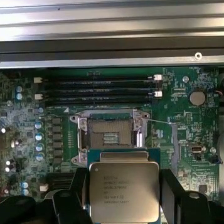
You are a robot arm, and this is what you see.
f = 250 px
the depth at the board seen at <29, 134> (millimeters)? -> 322 mm
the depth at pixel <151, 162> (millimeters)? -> 139 mm
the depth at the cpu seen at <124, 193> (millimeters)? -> 137 mm
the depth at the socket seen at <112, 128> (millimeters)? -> 320 mm
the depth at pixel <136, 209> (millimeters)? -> 136 mm
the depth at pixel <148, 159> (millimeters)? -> 146 mm
